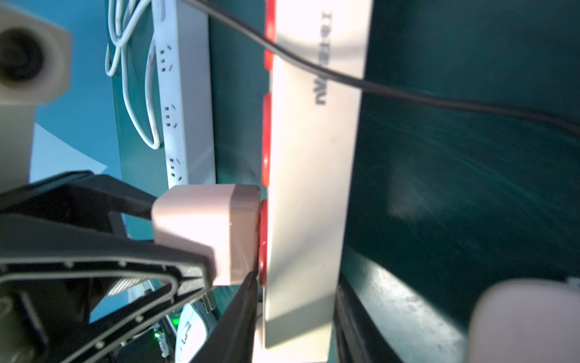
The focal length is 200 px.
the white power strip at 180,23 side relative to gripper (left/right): Left
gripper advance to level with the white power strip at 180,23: 0.11 m
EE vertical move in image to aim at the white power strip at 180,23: Up
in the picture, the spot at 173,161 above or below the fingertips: Above
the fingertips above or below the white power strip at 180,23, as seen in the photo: Below
